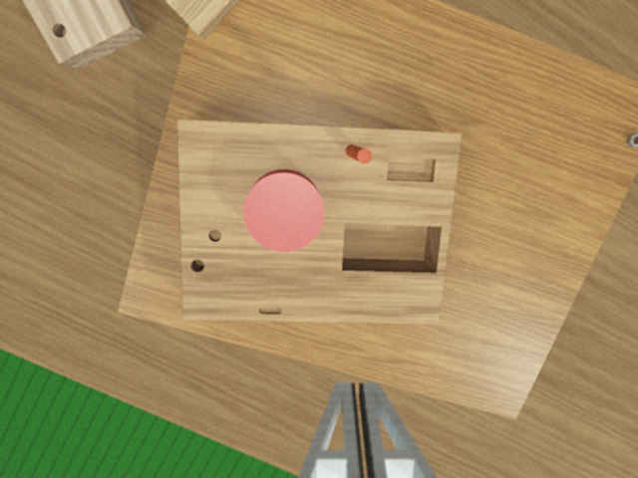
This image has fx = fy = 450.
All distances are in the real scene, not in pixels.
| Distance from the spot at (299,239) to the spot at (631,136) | 286 millimeters |
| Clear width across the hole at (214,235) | 9 millimeters |
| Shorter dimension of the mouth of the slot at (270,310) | 6 millimeters |
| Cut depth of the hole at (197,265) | 17 millimeters |
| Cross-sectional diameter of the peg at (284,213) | 53 millimeters |
